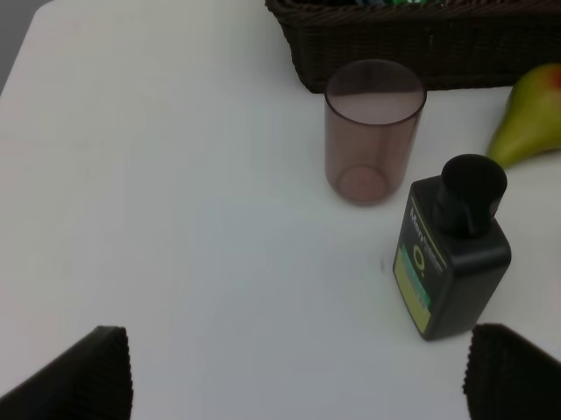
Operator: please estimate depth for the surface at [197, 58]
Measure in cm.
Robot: 51.3
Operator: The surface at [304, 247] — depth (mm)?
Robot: 394
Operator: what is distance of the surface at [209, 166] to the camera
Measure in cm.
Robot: 43.7
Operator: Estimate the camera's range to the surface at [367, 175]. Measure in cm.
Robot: 37.7
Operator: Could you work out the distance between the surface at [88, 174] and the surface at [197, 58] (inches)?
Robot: 6.4
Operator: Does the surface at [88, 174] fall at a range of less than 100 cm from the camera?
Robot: yes
